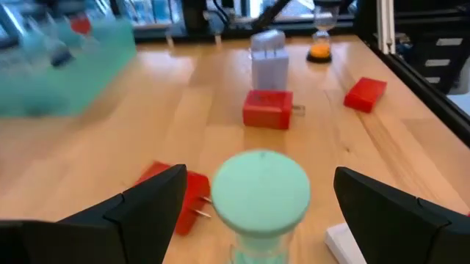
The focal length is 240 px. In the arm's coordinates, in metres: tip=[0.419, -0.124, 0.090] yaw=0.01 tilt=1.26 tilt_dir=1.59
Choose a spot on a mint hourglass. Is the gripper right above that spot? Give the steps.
Mint hourglass: pixel (262, 192)
Where the gripper would land: (259, 175)
Gap right in the image ≈ 0.001 m
Gap up in the image ≈ -0.009 m
Image right, in the arm's axes = (cos(yaw), sin(yaw)) = (cos(0.01), sin(0.01)) = (1.000, 0.010)
Image up, in the arm's axes = (-sin(yaw), cos(yaw)) = (-0.010, 1.000)
Move = gap right * image right + gap up * image up = 0.001 * (1.000, 0.010) + (-0.009) * (-0.010, 1.000) = (0.001, -0.009) m
New position = tip + move = (0.419, -0.124) + (0.001, -0.009) = (0.420, -0.133) m
Length of the move = sqrt(0.001^2 + (-0.009)^2) = 0.009 m
Lined up (within 0.02 m)? 0.009 < 0.02, so yes
